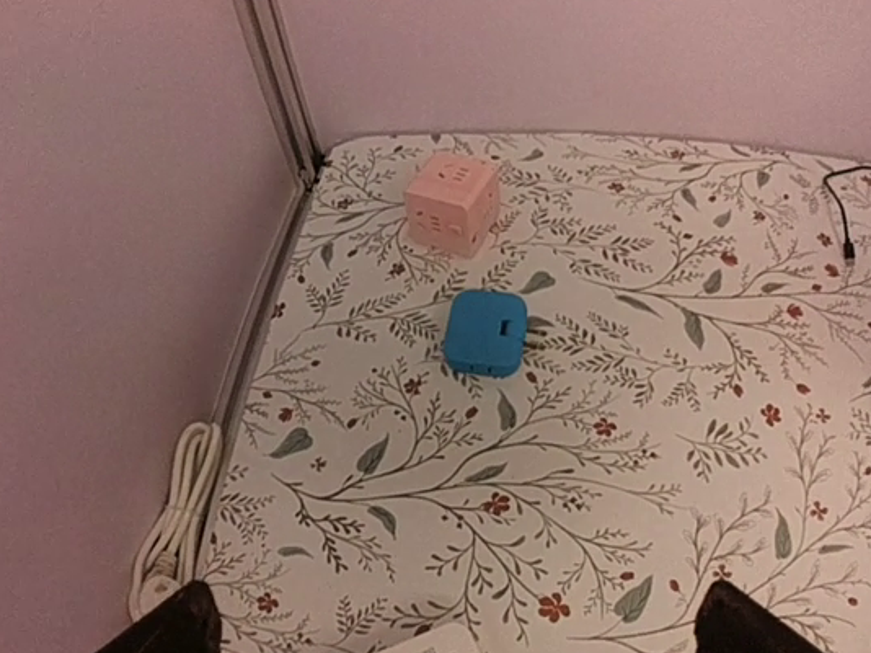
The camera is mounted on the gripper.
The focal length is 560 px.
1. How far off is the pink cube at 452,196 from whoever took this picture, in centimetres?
42.4 centimetres
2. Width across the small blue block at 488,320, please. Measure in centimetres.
5.7 centimetres
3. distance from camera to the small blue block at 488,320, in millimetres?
407 millimetres
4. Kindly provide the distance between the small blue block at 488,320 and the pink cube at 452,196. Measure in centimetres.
10.2 centimetres
